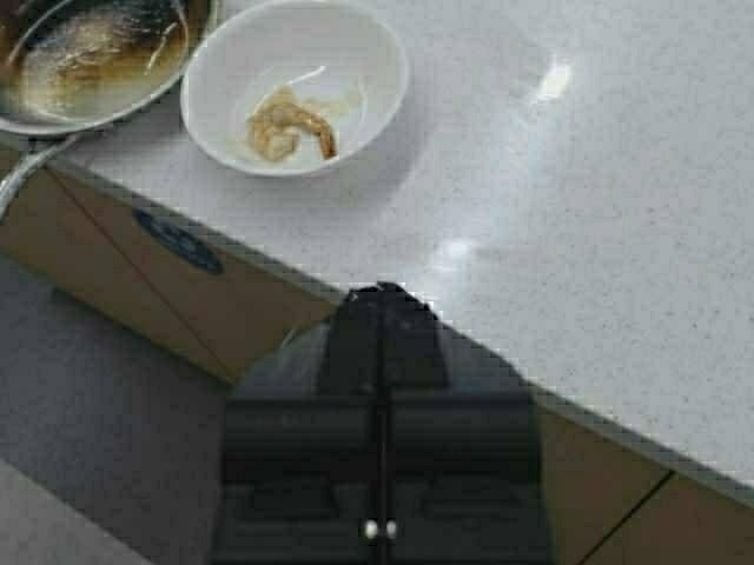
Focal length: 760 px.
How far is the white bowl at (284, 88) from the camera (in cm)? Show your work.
Physical span ≈ 14.4 cm
Edge pixels: (183, 88), (407, 88)
Apparent span = 407 - 183 = 224 px
Depth = focal length × physical span / apparent span = 760 × 14.4 / 224 = 48.9 cm
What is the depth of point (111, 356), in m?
1.34
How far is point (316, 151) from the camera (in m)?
0.51
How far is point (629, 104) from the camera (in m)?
0.51
